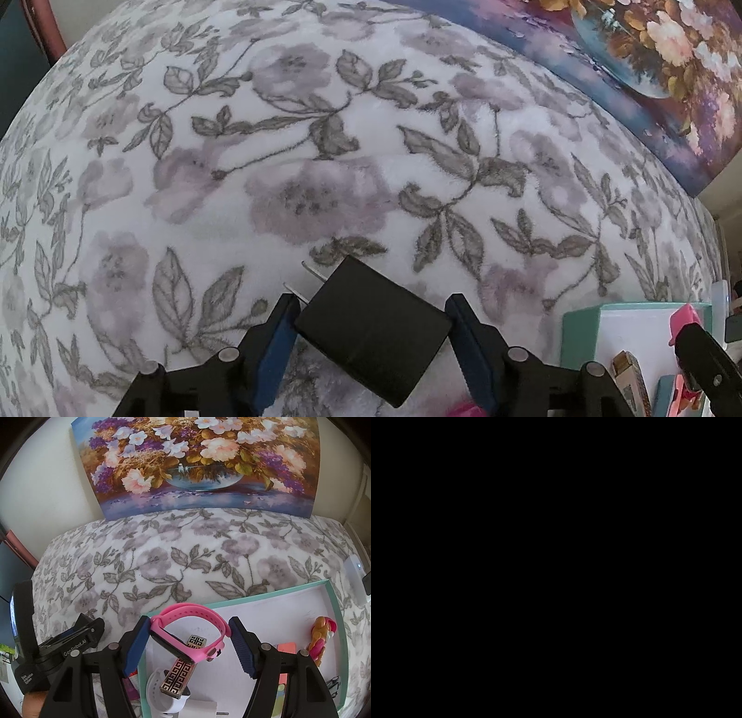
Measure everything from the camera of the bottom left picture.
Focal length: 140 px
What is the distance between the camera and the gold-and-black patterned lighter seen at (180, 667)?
Approximately 125 mm.
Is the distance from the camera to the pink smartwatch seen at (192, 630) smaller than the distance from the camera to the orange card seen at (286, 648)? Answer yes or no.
No.
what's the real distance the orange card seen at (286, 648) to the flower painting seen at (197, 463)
Approximately 358 mm.
